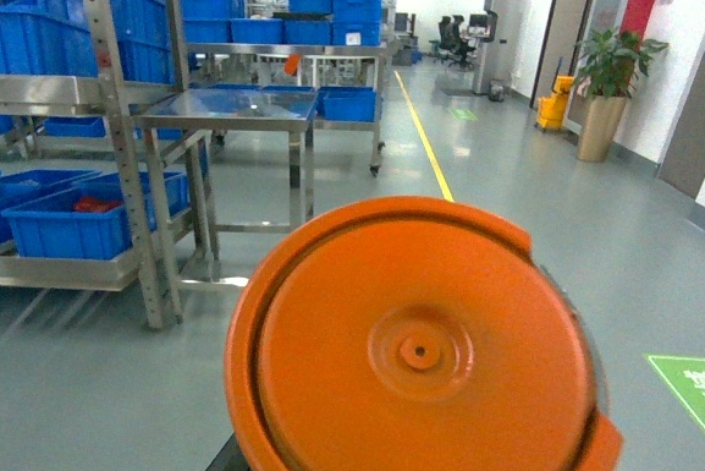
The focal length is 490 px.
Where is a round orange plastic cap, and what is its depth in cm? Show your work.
Pixel: (413, 383)
Opposite edges: (244, 448), (581, 331)
Size in the image = √((581 − 244)² + (448 − 331)²) = 357 px
Physical size ≈ 4.8 cm
Distance from the camera = focal length × physical size ÷ size in the image = 490 × 4.8 ÷ 357 = 6.6 cm
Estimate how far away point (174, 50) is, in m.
1.93
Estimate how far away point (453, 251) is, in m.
0.07
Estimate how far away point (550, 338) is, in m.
0.07
